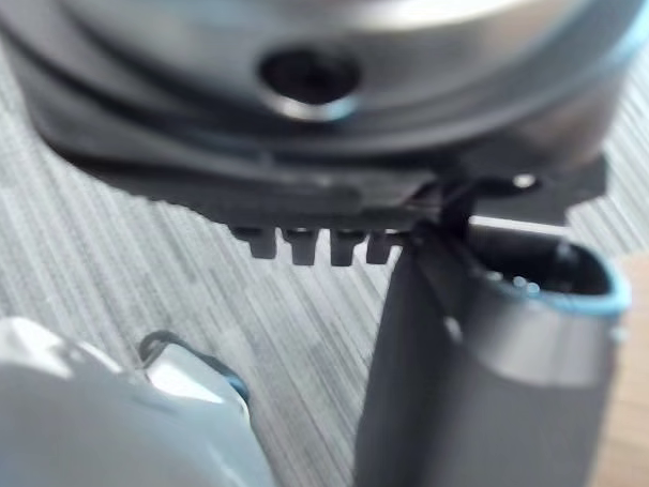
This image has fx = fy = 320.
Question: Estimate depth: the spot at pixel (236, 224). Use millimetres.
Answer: about 78 mm

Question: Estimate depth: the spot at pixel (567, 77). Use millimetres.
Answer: about 41 mm

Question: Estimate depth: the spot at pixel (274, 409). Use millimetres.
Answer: about 520 mm

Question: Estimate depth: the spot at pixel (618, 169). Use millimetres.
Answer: about 753 mm

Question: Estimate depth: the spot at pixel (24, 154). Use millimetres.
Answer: about 513 mm

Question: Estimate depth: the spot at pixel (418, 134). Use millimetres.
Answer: about 45 mm

